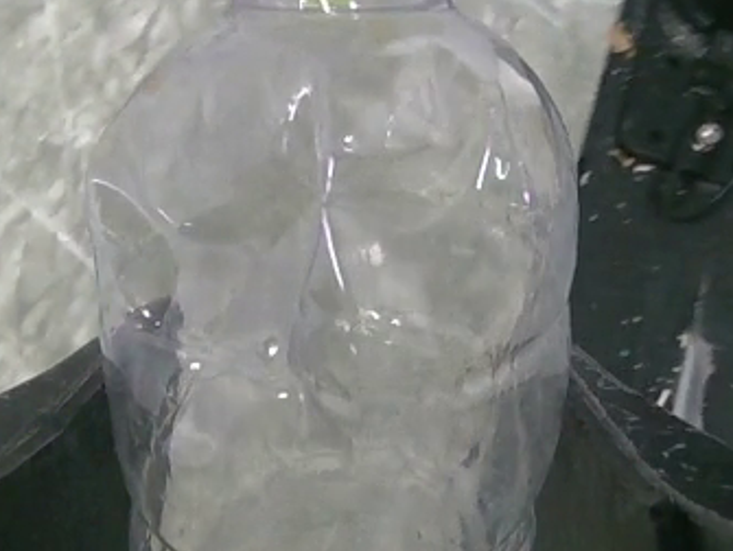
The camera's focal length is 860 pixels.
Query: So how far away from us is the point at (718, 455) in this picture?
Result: 8.6 cm
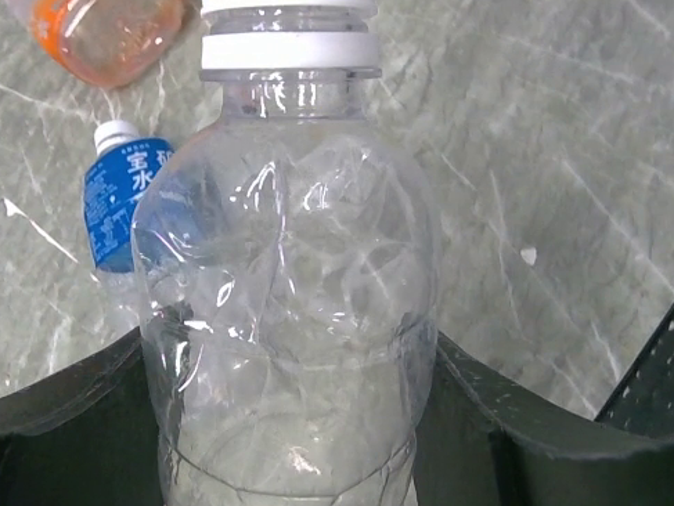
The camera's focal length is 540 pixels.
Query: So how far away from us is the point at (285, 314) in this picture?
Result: 8.5 cm
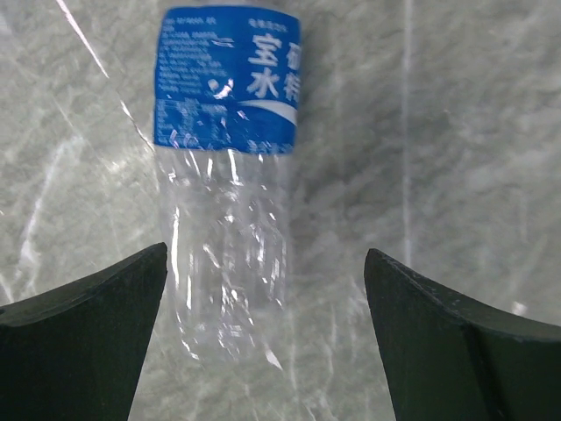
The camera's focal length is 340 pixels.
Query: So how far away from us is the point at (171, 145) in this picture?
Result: 16.7 cm
